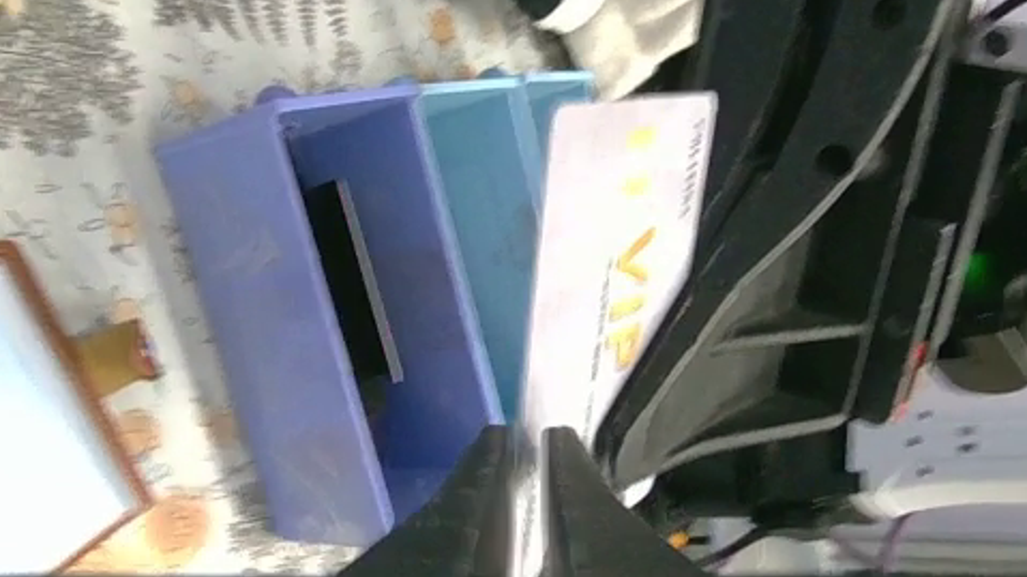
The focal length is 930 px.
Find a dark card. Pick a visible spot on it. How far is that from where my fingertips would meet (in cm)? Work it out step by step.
Where the fingertips would meet: at (531, 433), depth ≈ 14.9 cm
Dark card: at (363, 275), depth ≈ 36.7 cm
Ahead = object depth - fingertip depth = 36.7 - 14.9 = 21.8 cm
Right of the fingertips ≈ -7.0 cm
Down from the fingertips ≈ -3.5 cm
Straight-line distance = √(ahead² + right² + down²) = √(21.8² + (-7.0)² + (-3.5)²) = 23.2 cm
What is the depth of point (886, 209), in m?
0.206
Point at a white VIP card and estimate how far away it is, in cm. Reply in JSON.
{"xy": [616, 286], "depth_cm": 16.0}
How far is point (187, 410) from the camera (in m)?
0.354
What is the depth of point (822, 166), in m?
0.193
